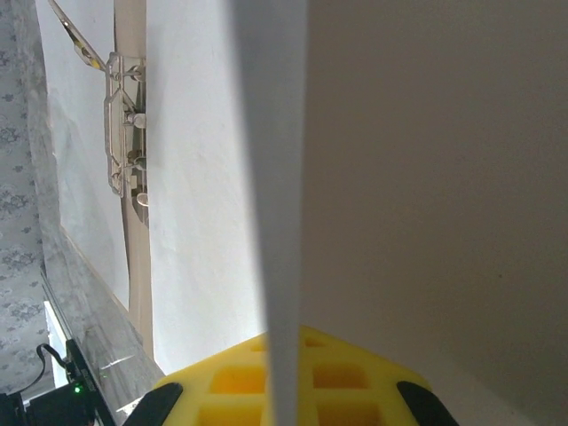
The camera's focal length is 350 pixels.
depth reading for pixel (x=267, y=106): 12.5cm.
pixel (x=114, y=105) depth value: 17.9cm.
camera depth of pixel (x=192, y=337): 20.2cm.
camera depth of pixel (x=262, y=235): 13.9cm.
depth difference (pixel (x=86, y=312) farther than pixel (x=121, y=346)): 8.9cm.
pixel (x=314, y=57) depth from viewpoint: 10.6cm.
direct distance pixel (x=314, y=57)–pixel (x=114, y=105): 12.2cm.
